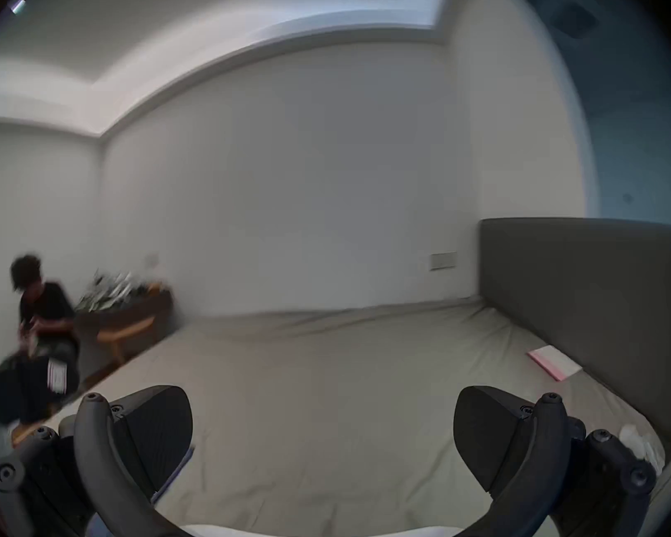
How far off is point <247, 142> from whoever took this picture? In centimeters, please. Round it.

134

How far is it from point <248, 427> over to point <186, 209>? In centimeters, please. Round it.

153

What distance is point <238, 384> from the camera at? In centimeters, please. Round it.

82

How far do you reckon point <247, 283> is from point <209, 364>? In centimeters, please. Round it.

64

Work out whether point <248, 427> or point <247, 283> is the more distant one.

point <247, 283>

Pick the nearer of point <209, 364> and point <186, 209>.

point <209, 364>

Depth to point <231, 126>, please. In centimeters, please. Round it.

133

